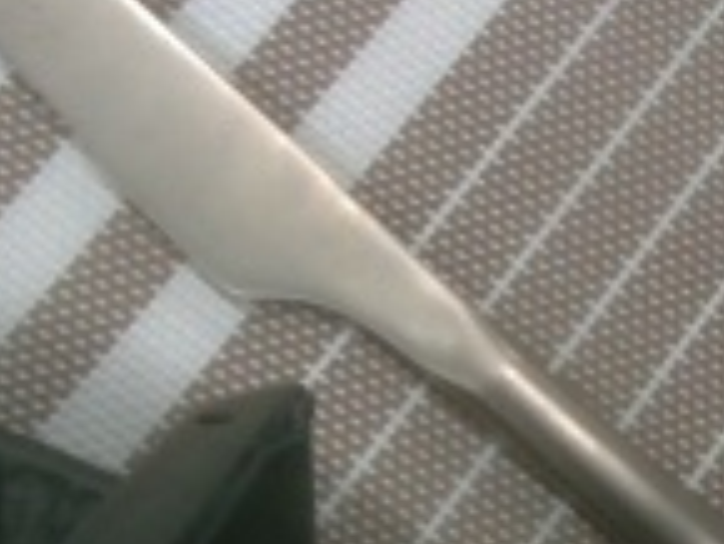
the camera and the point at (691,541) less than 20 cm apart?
yes
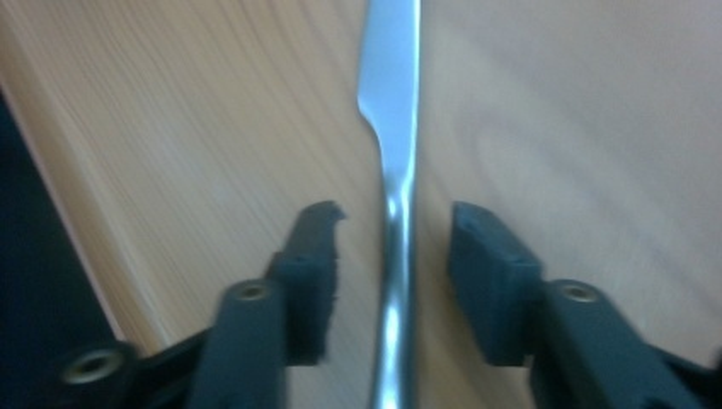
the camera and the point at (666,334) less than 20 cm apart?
yes
